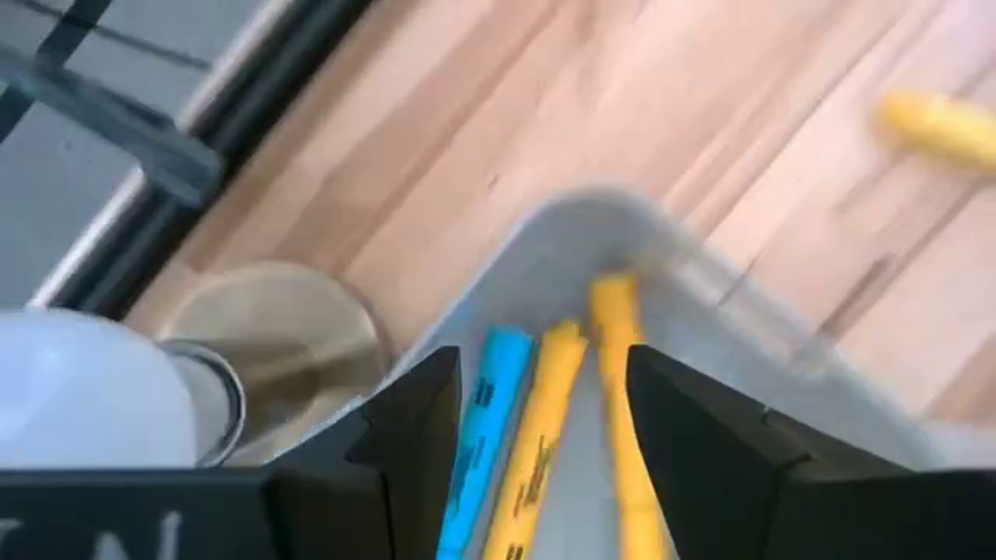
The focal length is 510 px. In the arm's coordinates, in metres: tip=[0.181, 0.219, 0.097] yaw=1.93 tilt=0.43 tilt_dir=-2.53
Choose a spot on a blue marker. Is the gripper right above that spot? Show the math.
Blue marker: at (486, 420)
Where the gripper would land: (554, 347)
Offset right in the image ≈ -0.028 m
Offset up in the image ≈ -0.029 m
Image right, in the arm's axes = (cos(yaw), sin(yaw)) = (cos(1.93), sin(1.93)) = (-0.352, 0.936)
Image up, in the arm's axes = (-sin(yaw), cos(yaw)) = (-0.936, -0.352)
Move = offset right * image right + offset up * image up = -0.028 * (-0.352, 0.936) + (-0.029) * (-0.936, -0.352) = (0.037, -0.016) m
Target = tip + move = (0.181, 0.219) + (0.037, -0.016) = (0.218, 0.203) m
Distance to move = sqrt(0.037^2 + (-0.016)^2) = 0.040 m
Lined up (within 0.02 m)? 0.040 >= 0.02, so no
